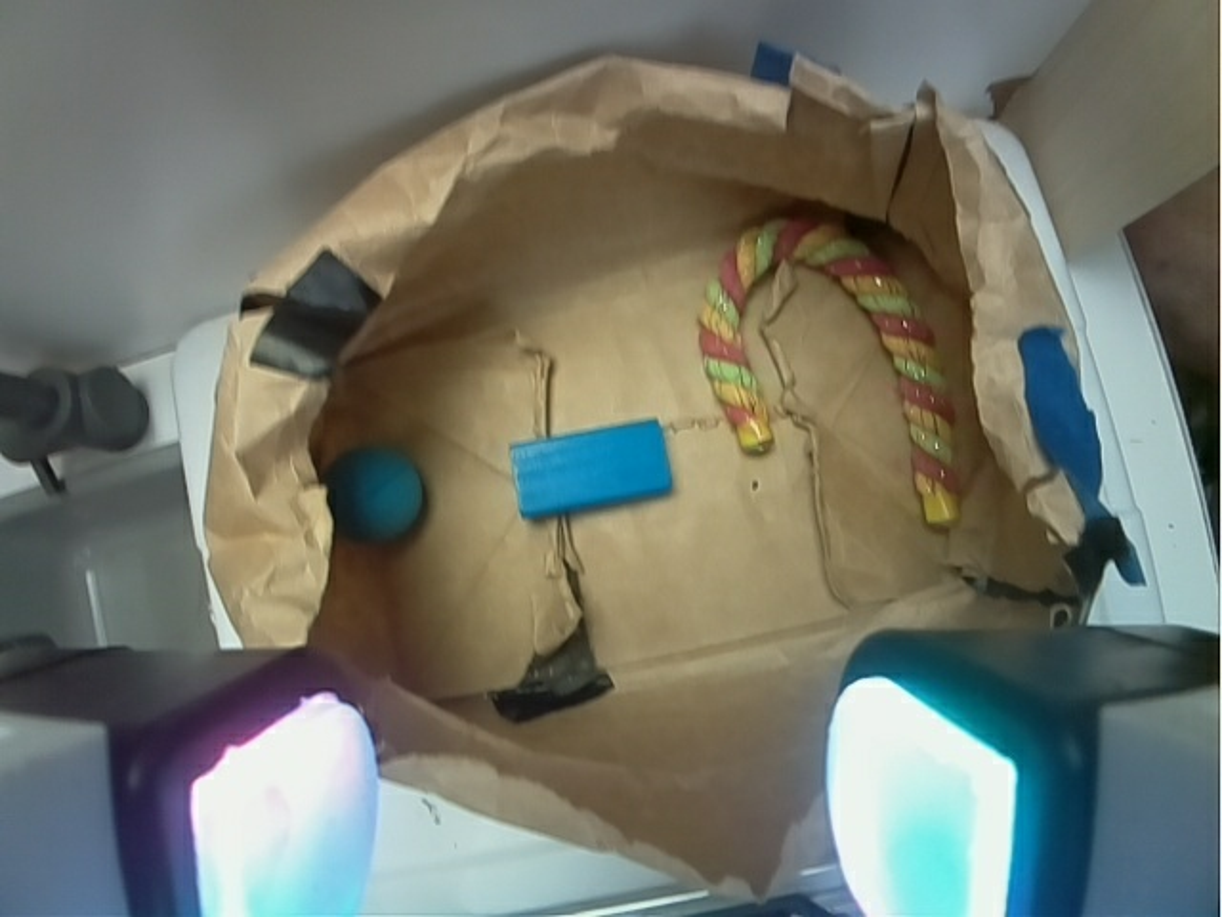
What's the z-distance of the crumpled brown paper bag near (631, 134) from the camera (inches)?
about 8.2 in
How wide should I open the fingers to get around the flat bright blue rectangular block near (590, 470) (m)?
about 0.032 m
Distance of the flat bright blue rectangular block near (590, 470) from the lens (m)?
about 0.255 m
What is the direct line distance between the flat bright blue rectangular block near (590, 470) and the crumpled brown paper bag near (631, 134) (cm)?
about 12.3 cm
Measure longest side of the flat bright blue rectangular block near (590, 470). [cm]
about 6.4 cm
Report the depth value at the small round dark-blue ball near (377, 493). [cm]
about 25.4 cm
